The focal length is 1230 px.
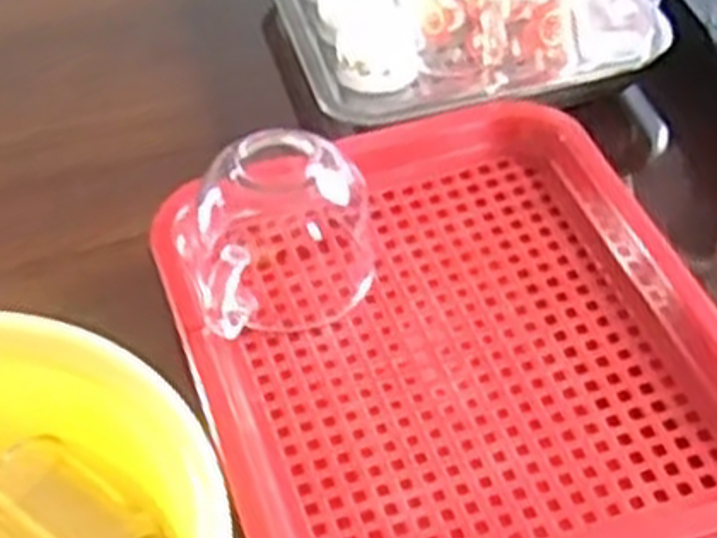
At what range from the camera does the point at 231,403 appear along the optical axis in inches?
24.96

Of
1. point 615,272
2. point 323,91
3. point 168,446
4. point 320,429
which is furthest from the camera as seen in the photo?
point 323,91

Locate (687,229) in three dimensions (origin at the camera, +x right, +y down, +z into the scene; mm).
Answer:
(232, -26, 892)

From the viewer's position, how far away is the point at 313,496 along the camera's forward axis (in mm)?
606

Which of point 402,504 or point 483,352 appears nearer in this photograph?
point 402,504

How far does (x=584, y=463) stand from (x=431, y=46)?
344mm

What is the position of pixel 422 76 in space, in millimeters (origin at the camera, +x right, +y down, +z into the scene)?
(42, -127, 845)

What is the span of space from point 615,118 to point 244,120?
0.853ft

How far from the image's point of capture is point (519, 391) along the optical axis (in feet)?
2.14

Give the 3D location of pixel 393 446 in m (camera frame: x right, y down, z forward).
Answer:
(0.018, 0.092, 0.630)

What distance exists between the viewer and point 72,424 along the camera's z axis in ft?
2.07

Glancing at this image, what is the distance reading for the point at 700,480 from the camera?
60.3 cm

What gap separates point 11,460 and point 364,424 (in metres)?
0.18

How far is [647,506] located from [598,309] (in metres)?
0.13

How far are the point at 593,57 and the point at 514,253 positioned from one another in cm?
17.3

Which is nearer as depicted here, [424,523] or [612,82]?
[424,523]

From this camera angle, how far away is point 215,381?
2.084ft

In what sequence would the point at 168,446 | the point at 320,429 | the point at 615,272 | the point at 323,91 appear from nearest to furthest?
the point at 168,446
the point at 320,429
the point at 615,272
the point at 323,91

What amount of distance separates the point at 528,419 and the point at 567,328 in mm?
66

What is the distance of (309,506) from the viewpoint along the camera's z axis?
1.975 ft

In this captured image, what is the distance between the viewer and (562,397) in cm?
64.9

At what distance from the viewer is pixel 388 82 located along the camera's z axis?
821 mm

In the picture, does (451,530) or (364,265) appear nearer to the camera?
(451,530)
